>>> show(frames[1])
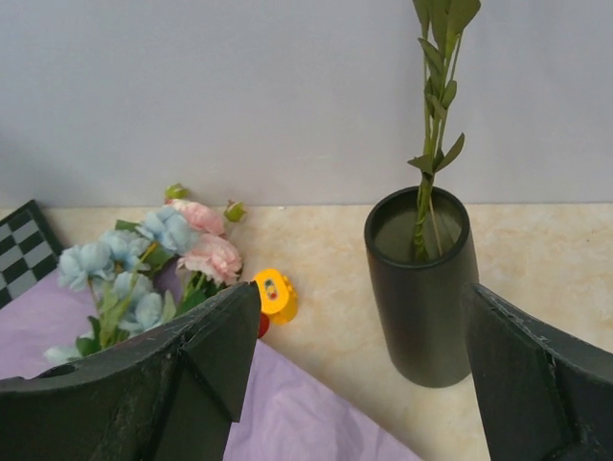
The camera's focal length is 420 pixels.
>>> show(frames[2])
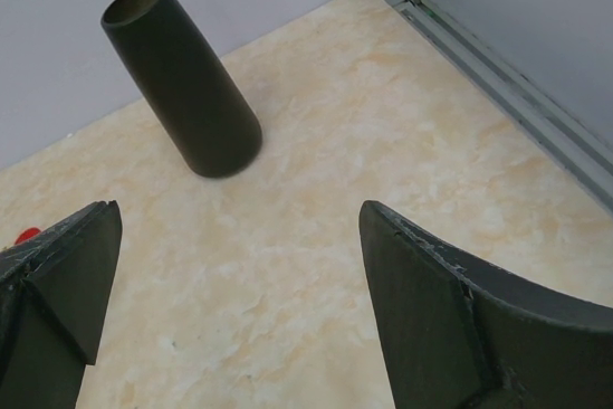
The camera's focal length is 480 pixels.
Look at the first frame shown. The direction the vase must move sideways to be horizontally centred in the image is left.
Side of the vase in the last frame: left.
